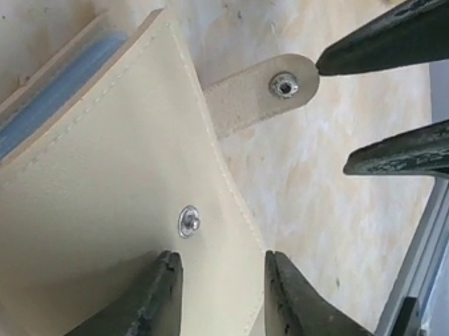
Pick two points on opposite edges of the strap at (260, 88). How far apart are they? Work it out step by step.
Physical span: about 1.8 cm
Opposite edges: (252, 67), (272, 116)
Span in pixels = sqrt((272 - 252)^2 + (116 - 67)^2) = 53 px
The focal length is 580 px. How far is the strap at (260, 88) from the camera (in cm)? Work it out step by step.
Distance from the camera = focal length * physical span / span in pixels = 580 * 1.8 / 53 = 19.7 cm
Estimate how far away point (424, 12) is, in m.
0.16
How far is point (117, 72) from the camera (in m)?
0.12
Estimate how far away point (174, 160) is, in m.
0.14
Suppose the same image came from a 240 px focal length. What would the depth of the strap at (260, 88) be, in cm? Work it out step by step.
Distance from the camera = focal length * physical span / span in pixels = 240 * 1.8 / 53 = 8.2 cm
